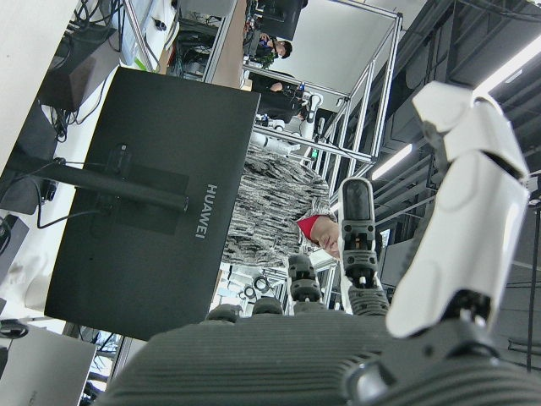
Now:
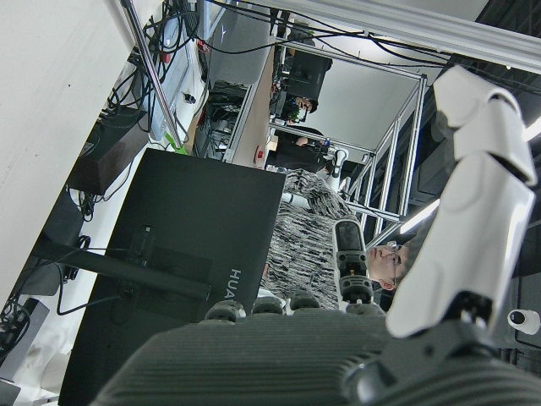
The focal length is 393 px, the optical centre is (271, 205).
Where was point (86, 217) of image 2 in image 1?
[60, 138]
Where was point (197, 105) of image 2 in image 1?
[167, 34]
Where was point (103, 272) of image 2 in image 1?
[81, 185]
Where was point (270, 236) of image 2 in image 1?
[244, 153]
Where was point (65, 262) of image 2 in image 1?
[42, 175]
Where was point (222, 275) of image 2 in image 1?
[199, 190]
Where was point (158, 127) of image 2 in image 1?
[128, 50]
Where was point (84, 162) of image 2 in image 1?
[55, 76]
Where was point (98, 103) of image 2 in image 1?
[66, 11]
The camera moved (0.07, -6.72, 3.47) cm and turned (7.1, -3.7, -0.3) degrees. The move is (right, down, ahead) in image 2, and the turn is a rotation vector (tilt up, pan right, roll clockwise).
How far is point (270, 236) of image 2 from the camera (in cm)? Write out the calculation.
Same point in image 1: (244, 153)
Lens distortion: small
With the camera's turn undone = (244, 153) rotated by (-7.1, 3.7, 0.3) degrees = (270, 202)
Disparity in y = 202 - 236 = -34 px
Pixels from centre = 202 - 205 = -3 px
Depth = (focal length * move down - pixels from centre * move ahead) / disparity = (393 * (-6.72) - (-3) * 3.47) / (-34) = (-2640.96 - (-10.41)) / (-34) = -2630.55 / (-34) = 77.4 cm
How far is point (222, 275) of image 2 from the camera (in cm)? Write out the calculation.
Same point in image 1: (199, 190)
Lens distortion: small
With the camera's turn undone = (199, 190) rotated by (-7.1, 3.7, 0.3) degrees = (225, 238)
Disparity in y = 238 - 275 = -37 px
Pixels from centre = 238 - 205 = 33 px
Depth = (focal length * move down - pixels from centre * move ahead) / disparity = (393 * (-6.72) - 33 * 3.47) / (-37) = (-2640.96 - 114.51) / (-37) = -2755.47 / (-37) = 74.5 cm
